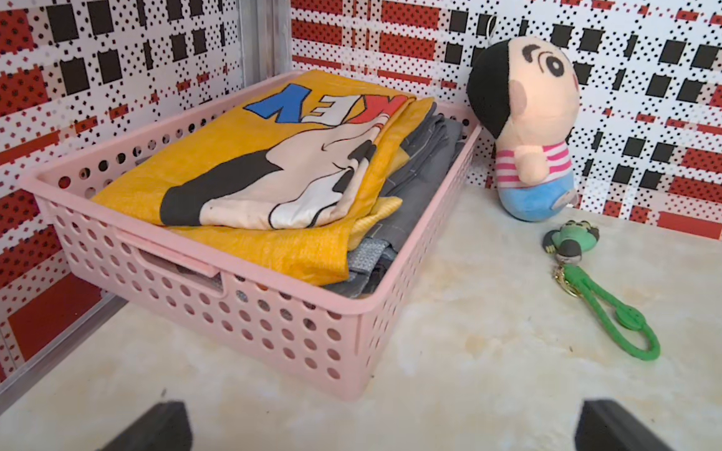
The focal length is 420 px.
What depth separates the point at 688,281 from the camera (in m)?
0.384

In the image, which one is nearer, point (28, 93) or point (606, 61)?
point (28, 93)

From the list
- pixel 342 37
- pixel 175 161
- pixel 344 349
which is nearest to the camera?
pixel 344 349

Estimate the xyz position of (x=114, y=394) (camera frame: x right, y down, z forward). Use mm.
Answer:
(-143, 91, 263)

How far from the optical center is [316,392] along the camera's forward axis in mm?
271

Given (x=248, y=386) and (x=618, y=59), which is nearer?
(x=248, y=386)

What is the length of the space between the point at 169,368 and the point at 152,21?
0.879 ft

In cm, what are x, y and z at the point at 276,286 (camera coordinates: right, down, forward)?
(-4.2, 2.8, 22.0)

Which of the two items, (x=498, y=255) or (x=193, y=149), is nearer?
(x=193, y=149)

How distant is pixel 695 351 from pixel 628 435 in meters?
0.315

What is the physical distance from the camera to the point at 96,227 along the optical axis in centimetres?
28.2

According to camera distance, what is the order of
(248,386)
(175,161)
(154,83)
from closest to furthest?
(248,386) → (175,161) → (154,83)

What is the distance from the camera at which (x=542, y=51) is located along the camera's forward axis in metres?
0.371

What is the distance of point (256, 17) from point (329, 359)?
1.267 feet

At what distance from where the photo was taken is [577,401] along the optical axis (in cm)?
27.7

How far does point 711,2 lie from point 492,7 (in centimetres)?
20.7

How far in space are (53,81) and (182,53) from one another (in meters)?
0.134

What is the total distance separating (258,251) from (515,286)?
22.2cm

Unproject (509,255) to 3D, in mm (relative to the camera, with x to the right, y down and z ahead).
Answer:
(141, 25, 395)

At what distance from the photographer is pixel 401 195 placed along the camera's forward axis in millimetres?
339

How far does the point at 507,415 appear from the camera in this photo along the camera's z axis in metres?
0.267

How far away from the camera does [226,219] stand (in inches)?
10.97

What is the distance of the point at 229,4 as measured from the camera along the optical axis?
1.469ft
